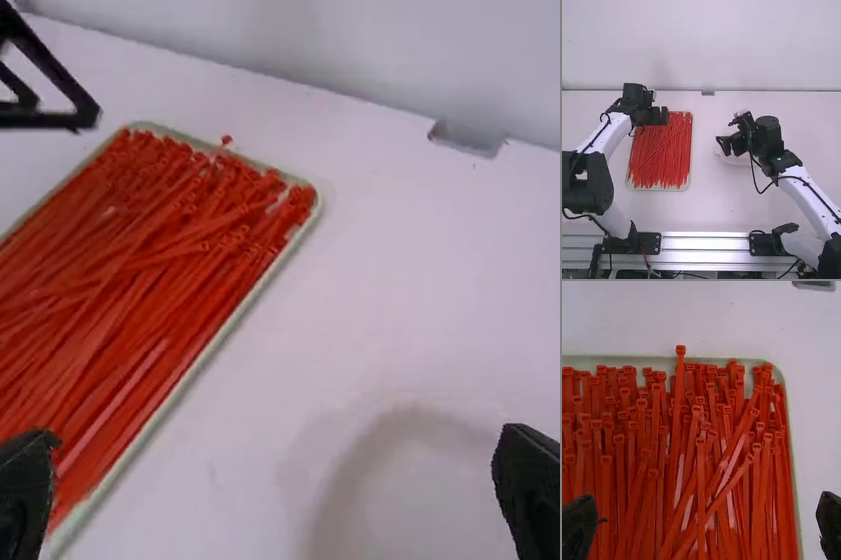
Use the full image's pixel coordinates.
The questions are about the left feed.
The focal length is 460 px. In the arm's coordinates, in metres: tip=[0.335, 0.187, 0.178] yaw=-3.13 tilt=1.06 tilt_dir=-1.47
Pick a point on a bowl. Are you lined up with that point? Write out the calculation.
Bowl: at (402, 478)
Going straight down, the gripper lands at: (342, 545)
Offset right in the image ≈ 0.040 m
Offset up in the image ≈ 0.036 m
Image right, in the arm's axes = (cos(yaw), sin(yaw)) = (cos(-3.13), sin(-3.13)) = (-1.000, -0.012)
Image up, in the arm's axes = (-sin(yaw), cos(yaw)) = (0.012, -1.000)
Move = offset right · image right + offset up · image up = 0.040 · (-1.000, -0.012) + 0.036 · (0.012, -1.000) = (-0.040, -0.036) m
Goal = tip + move = (0.335, 0.187) + (-0.040, -0.036) = (0.295, 0.151) m
Length of the move = √((-0.040)² + (-0.036)²) = 0.054 m
Lined up (within 0.02 m)? 0.054 ≥ 0.02, so no
